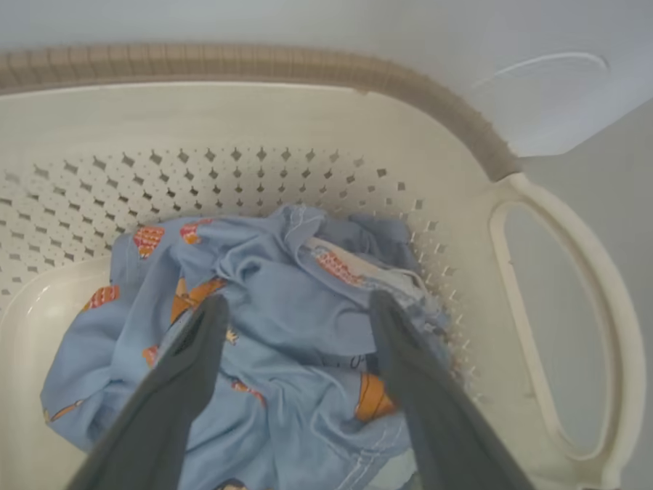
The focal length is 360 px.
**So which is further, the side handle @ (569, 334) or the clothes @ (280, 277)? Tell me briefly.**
the side handle

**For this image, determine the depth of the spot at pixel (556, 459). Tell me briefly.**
Roughly 12.7 cm.

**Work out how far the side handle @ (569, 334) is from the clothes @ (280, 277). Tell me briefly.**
About 25.6 cm.

